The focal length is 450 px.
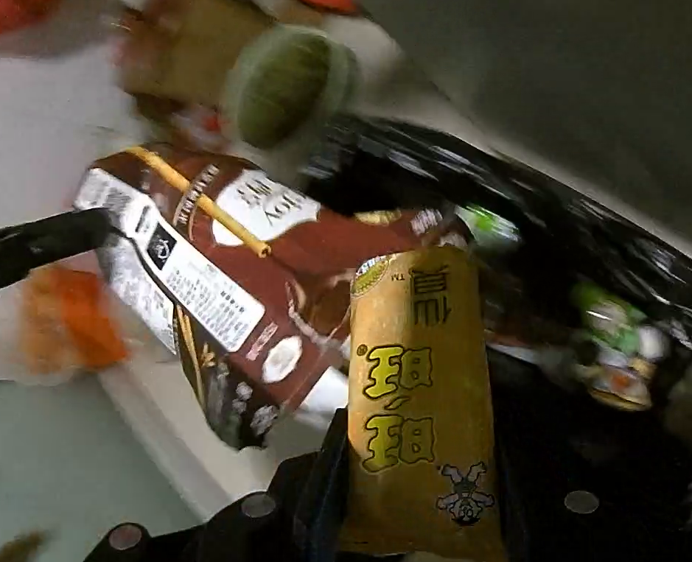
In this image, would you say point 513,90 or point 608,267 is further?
point 513,90

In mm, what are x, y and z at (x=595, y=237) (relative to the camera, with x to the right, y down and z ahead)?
(161, -31, 263)

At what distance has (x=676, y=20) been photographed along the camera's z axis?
0.12 metres

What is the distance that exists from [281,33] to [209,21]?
0.519 ft

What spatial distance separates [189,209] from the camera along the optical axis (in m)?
0.19

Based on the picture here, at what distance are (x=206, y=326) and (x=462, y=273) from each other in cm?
10.7

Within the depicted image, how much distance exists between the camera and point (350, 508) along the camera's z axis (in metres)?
0.10

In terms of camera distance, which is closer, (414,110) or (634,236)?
(634,236)

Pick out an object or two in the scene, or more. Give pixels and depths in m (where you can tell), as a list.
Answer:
- yellow snack packet (416, 373): 0.112 m
- green can (614, 329)

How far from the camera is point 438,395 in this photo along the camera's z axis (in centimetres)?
10.8

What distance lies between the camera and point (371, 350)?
0.12 meters

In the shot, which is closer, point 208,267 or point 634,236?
point 208,267

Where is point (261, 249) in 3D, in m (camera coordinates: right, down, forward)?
(-0.034, -0.013, 0.179)

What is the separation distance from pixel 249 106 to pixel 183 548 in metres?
0.97

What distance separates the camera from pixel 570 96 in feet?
0.90

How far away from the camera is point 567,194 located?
27.5 cm

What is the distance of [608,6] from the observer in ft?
0.46

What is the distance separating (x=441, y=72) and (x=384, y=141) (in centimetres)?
11.8
